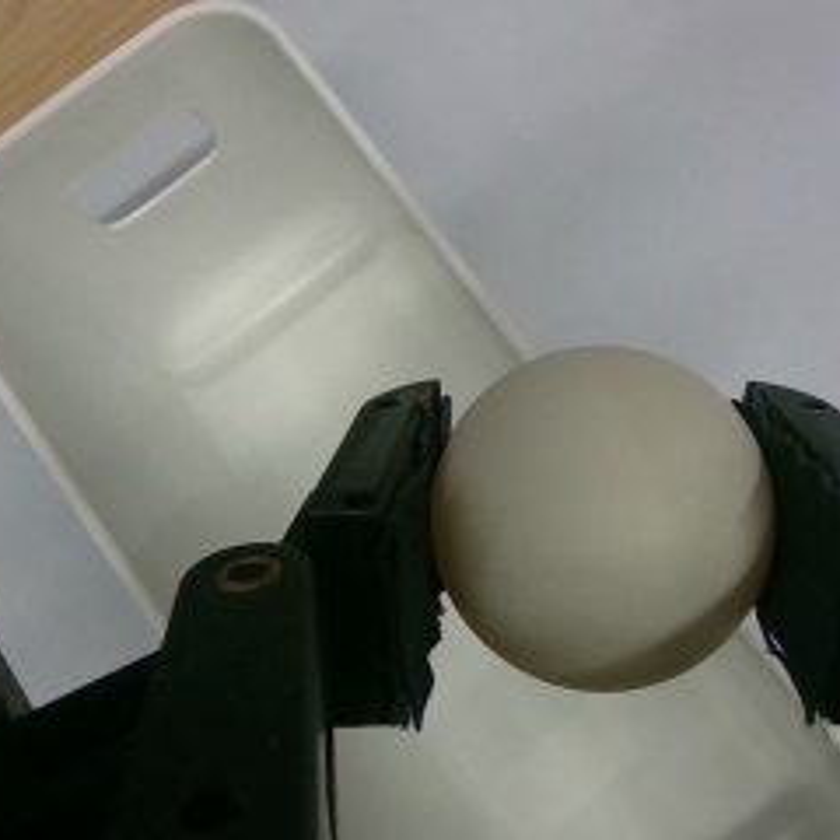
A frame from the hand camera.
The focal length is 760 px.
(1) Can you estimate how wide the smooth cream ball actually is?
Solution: The breadth of the smooth cream ball is about 4.0 centimetres.
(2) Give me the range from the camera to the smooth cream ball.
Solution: The smooth cream ball lies at roughly 8.6 centimetres from the camera.
